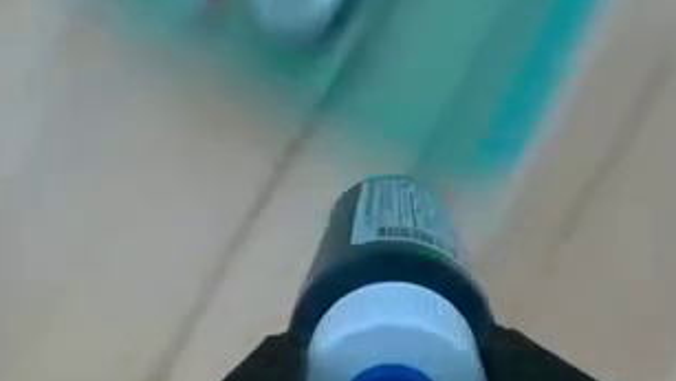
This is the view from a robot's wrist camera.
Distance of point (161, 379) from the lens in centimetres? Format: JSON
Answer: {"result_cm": 28.6}
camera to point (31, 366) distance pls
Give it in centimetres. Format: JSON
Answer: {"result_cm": 28.3}
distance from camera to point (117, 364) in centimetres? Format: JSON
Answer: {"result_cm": 28.6}
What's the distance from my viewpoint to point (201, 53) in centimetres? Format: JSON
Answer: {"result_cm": 30.9}
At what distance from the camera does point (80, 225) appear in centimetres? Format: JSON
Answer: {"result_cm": 29.3}
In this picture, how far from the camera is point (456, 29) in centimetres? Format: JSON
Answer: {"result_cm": 32.1}
